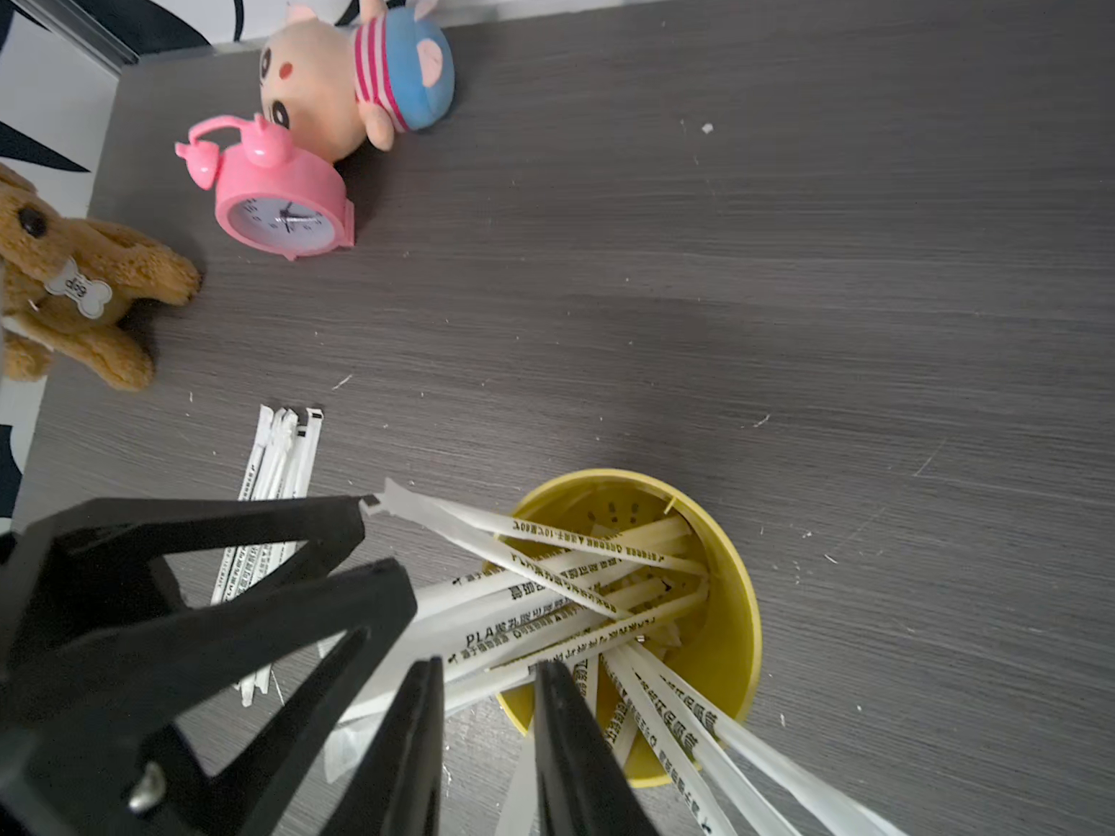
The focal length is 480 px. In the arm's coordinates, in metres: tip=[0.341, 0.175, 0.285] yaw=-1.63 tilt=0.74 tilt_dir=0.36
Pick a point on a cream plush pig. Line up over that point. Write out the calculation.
Cream plush pig: pixel (354, 70)
Spot straight below the gripper: (611, 581)
Error right in the image ≈ -0.189 m
Error up in the image ≈ 0.356 m
Image right, in the arm's axes = (cos(yaw), sin(yaw)) = (cos(-1.63), sin(-1.63)) = (-0.059, -0.998)
Image up, in the arm's axes = (-sin(yaw), cos(yaw)) = (0.998, -0.059)
Move = error right · image right + error up · image up = -0.189 · (-0.059, -0.998) + 0.356 · (0.998, -0.059) = (0.366, 0.168) m
Goal = tip + move = (0.341, 0.175) + (0.366, 0.168) = (0.707, 0.343) m
Length of the move = √(0.366² + 0.168²) = 0.403 m
Lined up already (within 0.02 m)? 0.403 ≥ 0.02, so no
